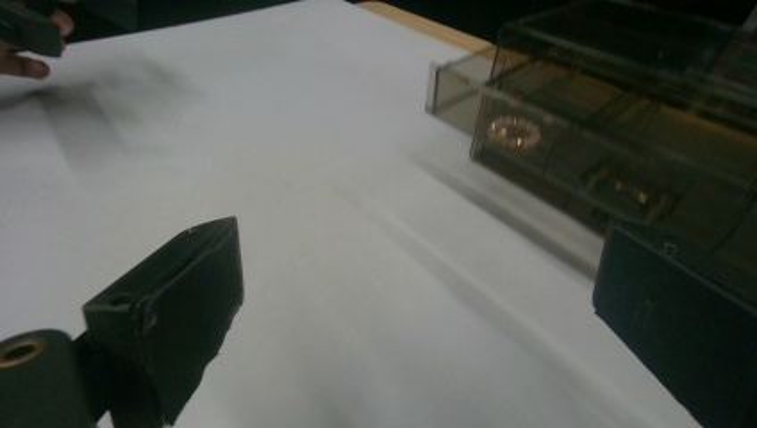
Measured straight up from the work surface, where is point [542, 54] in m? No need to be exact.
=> 0.09
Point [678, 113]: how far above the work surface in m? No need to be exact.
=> 0.09
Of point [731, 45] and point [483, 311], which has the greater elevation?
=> point [731, 45]
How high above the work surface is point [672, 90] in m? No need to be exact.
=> 0.10
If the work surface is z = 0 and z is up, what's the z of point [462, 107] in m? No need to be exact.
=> 0.08
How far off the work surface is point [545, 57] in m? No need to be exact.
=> 0.09
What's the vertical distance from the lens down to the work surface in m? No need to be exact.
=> 0.18
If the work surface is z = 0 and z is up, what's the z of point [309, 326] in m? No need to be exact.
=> 0.00
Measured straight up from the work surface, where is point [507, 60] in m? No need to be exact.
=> 0.08
